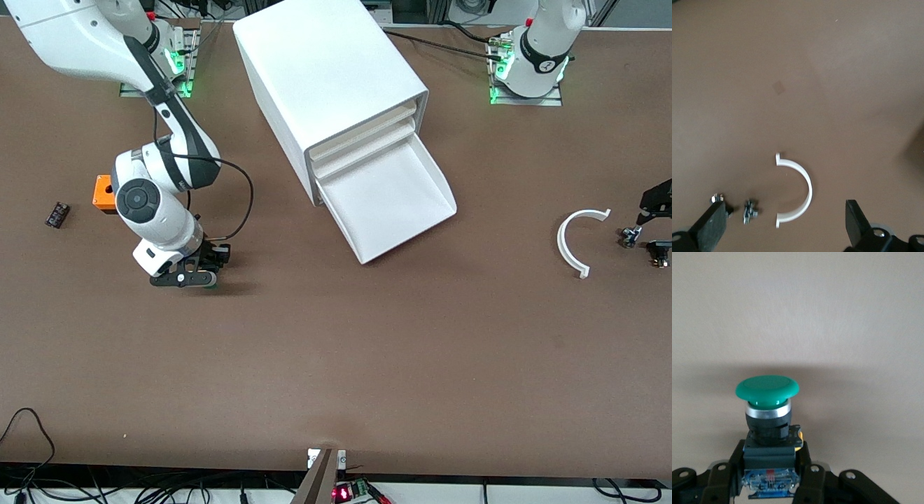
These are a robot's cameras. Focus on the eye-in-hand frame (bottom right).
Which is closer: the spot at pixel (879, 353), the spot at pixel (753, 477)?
The spot at pixel (753, 477).
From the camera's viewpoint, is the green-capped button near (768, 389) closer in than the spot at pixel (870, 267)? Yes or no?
Yes.
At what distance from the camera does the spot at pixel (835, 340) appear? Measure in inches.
7.5 in.
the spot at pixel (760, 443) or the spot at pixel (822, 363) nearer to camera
The spot at pixel (760, 443).
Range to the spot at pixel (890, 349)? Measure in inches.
7.6 in.
